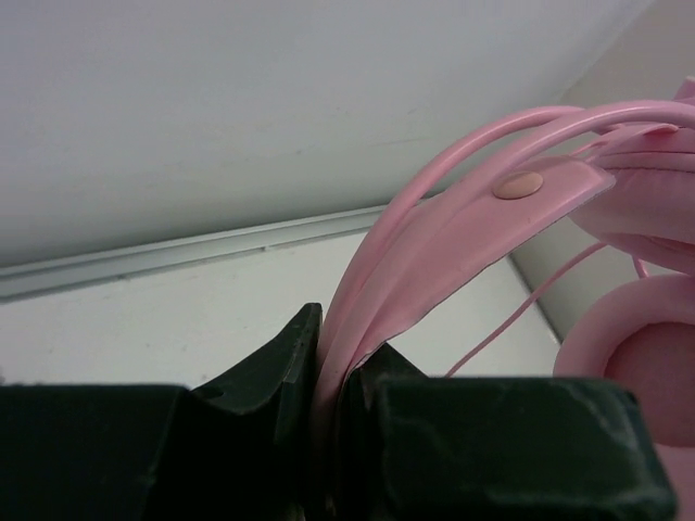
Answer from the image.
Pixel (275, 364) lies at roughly 0.091 metres from the camera.
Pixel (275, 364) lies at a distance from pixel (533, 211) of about 0.067 metres.
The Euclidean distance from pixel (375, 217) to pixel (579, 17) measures 0.438 metres.
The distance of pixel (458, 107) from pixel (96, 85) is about 0.504 metres.
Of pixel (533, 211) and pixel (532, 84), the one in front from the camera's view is pixel (533, 211).
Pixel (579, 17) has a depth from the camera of 0.600 metres.
